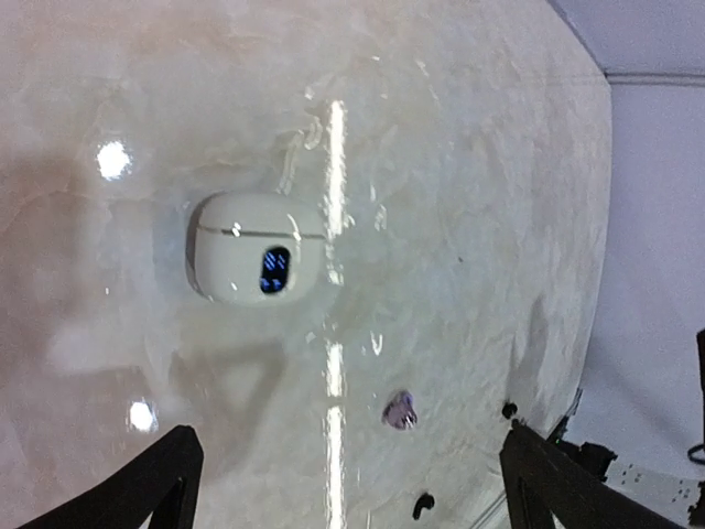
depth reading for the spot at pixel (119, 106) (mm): 109
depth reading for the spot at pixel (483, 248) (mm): 283
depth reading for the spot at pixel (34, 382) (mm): 101
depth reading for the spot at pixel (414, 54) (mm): 200
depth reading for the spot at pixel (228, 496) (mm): 166
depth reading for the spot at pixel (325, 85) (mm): 164
